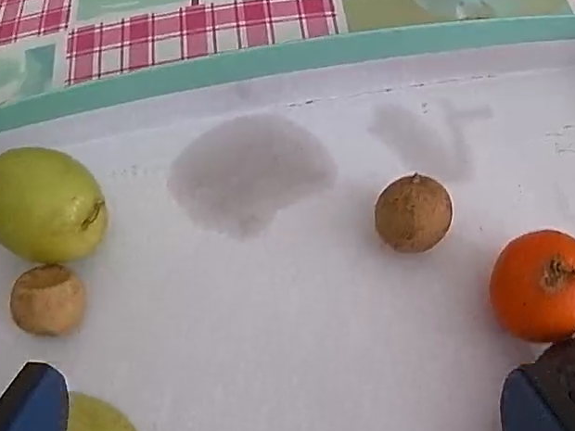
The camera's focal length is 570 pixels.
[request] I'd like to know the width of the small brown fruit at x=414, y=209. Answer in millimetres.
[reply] About 25 mm across.
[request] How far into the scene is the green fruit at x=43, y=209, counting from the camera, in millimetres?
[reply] That's 172 mm.
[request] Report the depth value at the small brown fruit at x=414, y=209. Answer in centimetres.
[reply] That's 17.4 cm.
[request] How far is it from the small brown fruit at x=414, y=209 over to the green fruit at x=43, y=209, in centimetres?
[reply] Roughly 11.8 cm in a straight line.
